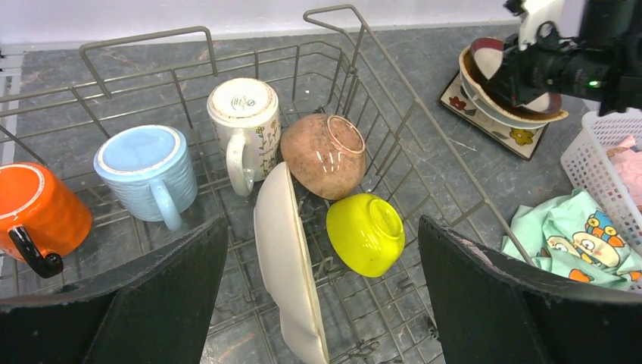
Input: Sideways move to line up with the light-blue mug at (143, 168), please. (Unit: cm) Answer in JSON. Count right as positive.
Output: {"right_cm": -19.9}
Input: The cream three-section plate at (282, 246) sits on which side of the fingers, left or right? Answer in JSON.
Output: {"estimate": "left"}
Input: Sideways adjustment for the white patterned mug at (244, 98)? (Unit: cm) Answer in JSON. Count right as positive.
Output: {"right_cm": -9.7}
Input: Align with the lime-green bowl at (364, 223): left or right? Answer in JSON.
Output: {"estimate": "right"}
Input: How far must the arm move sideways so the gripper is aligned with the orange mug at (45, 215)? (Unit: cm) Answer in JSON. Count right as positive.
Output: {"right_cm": -29.0}
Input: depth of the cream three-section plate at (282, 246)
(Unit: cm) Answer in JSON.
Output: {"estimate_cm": 25.1}
